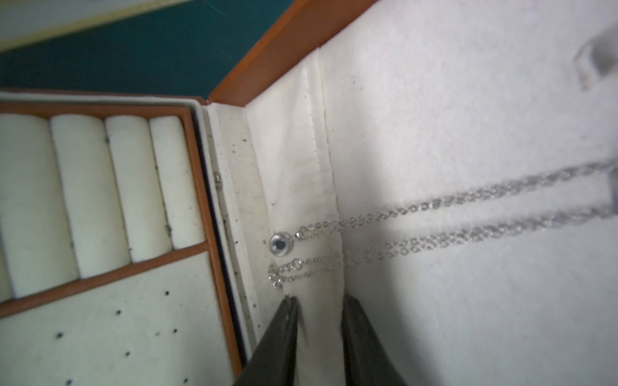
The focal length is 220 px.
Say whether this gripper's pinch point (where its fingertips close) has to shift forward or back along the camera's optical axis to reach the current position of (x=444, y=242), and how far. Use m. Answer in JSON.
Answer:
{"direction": "back", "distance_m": 0.019}

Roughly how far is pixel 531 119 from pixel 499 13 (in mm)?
30

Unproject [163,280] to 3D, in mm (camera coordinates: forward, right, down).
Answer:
(94, -65, 37)

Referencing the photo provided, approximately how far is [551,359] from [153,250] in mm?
144

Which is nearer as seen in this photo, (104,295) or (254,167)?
(104,295)

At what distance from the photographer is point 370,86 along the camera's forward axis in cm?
8.6

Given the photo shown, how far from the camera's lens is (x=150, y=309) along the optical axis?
0.298 ft

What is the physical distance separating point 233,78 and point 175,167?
0.05 meters

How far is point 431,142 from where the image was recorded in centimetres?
7.5

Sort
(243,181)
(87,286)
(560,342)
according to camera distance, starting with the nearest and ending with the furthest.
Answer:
(560,342) < (87,286) < (243,181)

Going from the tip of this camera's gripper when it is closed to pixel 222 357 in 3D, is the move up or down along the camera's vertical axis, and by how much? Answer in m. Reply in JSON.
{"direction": "down", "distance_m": 0.025}

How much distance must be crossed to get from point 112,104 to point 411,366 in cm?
16.3

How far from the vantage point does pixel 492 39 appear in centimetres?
6.4

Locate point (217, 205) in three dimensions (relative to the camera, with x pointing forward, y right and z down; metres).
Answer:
(0.112, -0.049, 0.008)

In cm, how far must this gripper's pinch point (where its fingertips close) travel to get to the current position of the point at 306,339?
2.1

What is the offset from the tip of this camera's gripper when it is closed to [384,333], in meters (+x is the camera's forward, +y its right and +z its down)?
(-0.004, 0.030, 0.006)

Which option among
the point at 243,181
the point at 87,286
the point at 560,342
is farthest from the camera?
the point at 243,181

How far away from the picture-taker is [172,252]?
3.84 inches

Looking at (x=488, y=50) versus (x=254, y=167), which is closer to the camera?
(x=488, y=50)

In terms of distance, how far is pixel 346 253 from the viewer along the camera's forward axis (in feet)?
0.33

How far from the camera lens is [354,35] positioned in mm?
87

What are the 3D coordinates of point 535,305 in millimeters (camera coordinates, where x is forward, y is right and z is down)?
(64, 66, 32)

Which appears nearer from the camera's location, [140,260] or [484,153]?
[484,153]

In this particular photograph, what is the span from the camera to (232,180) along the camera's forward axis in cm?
11.6

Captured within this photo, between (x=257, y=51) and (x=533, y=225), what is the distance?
0.370 feet

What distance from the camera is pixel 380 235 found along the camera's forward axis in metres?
0.09

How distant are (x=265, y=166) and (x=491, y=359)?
119 millimetres
